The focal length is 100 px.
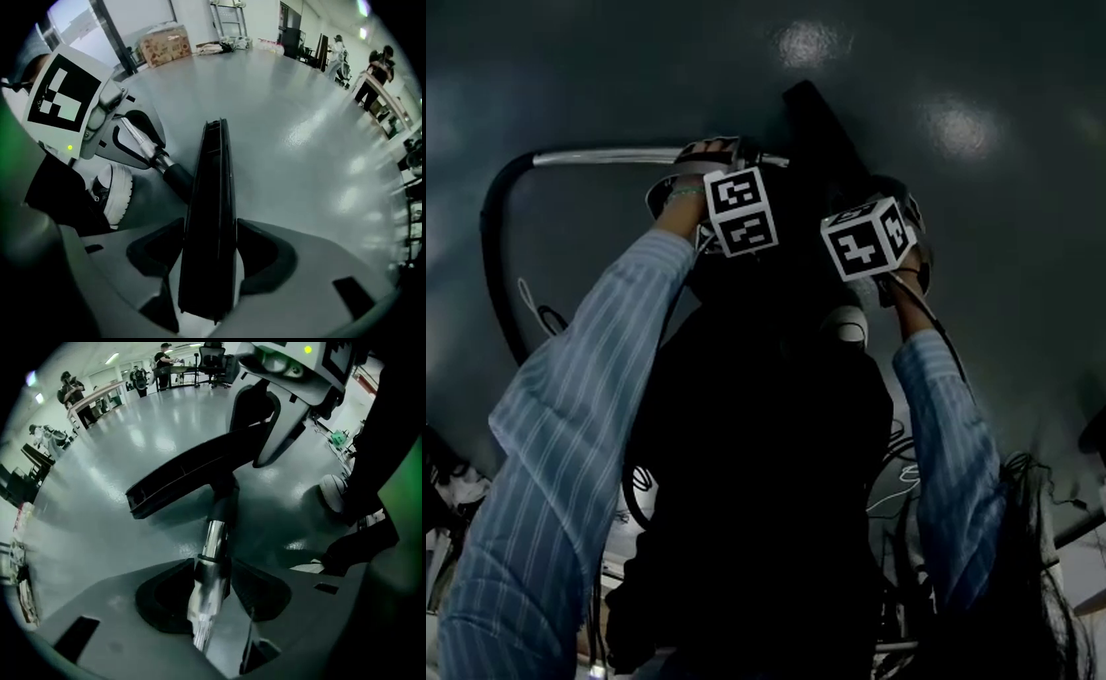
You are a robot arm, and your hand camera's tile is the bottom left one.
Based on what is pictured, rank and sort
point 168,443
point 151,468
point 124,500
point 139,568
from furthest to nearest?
1. point 168,443
2. point 151,468
3. point 124,500
4. point 139,568

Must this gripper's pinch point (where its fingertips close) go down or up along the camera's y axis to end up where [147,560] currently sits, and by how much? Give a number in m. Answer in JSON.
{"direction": "down", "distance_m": 0.025}

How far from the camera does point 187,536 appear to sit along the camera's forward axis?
15.2cm

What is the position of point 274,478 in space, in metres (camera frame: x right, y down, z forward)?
(0.131, -0.070, 0.195)

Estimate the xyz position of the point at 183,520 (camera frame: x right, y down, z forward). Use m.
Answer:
(-0.052, 0.015, 0.161)

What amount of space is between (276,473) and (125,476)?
358 millimetres

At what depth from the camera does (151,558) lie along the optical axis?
0.134m

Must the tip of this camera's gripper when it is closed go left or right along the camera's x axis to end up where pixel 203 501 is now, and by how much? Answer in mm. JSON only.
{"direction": "left", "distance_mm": 27}

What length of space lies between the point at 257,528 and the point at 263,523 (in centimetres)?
1.4

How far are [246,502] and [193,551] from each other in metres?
0.122

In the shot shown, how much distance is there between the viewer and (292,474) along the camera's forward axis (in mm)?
197

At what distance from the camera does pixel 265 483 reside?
0.628 ft

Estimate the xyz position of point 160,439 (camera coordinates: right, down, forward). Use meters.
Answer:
(-0.154, -0.201, 0.228)

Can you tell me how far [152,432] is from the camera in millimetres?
237

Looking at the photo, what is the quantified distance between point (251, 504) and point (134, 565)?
229 millimetres

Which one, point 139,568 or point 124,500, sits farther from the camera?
point 124,500

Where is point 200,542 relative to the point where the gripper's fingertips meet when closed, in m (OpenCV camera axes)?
(-0.029, -0.004, 0.039)

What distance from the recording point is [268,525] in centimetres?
16.4

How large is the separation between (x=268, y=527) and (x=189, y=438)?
0.278m

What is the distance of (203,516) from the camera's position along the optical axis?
6.47 inches

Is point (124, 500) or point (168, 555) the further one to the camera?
point (124, 500)

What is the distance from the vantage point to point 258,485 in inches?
7.42

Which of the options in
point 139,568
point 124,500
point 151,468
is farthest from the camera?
point 151,468

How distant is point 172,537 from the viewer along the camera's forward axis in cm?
15.0

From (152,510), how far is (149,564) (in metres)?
0.089

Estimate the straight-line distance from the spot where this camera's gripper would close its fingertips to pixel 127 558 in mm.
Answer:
161
